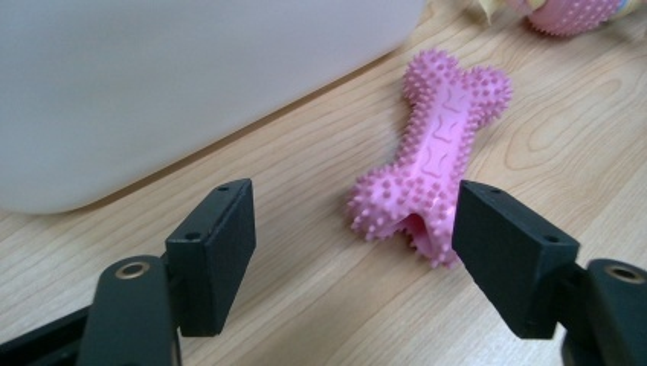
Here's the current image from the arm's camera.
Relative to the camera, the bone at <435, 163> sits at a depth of 14.4 centimetres.
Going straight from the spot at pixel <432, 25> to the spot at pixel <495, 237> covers 20.7 centimetres.
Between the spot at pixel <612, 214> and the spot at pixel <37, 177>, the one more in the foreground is the spot at pixel <37, 177>.
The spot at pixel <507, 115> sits 20.1 centimetres from the camera.
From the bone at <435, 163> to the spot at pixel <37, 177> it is 15.7 centimetres.
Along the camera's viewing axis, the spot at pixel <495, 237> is 8.2 centimetres out.
